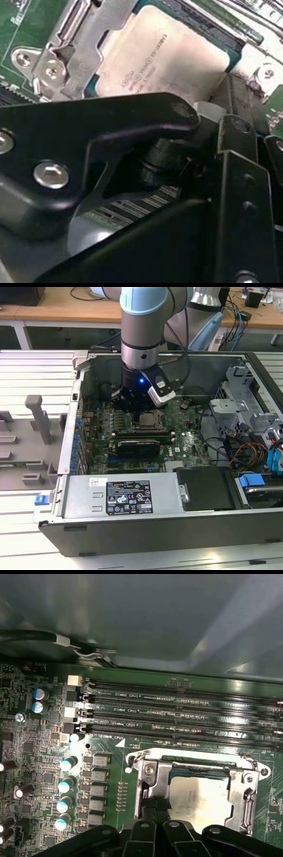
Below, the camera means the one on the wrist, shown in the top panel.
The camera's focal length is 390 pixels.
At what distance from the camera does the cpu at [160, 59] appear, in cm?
14.9
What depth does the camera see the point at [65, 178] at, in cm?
7.6
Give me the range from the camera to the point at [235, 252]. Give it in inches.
2.7
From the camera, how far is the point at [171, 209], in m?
0.084
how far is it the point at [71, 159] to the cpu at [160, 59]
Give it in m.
0.079
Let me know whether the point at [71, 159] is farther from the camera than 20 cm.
no
